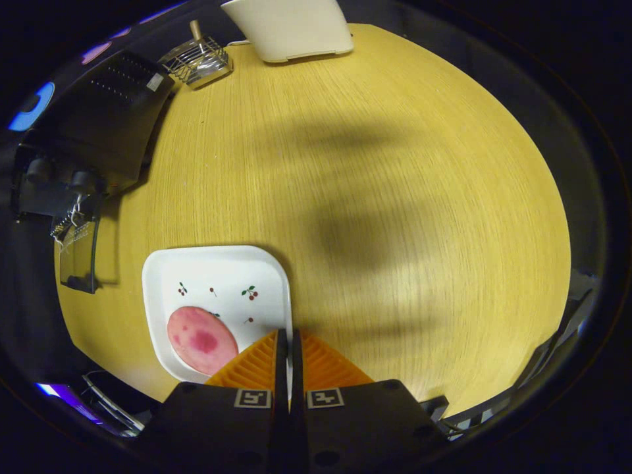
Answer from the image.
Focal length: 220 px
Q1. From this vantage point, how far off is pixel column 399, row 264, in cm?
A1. 13.3 centimetres

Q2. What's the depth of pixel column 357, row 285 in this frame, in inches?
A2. 5.4 inches

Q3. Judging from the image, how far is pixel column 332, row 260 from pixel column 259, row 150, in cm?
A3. 11.9 centimetres

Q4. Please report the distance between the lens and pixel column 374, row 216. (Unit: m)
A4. 0.140 metres

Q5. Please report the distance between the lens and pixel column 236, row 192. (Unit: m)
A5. 0.165 metres

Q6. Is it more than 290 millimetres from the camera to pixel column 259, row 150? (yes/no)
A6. no

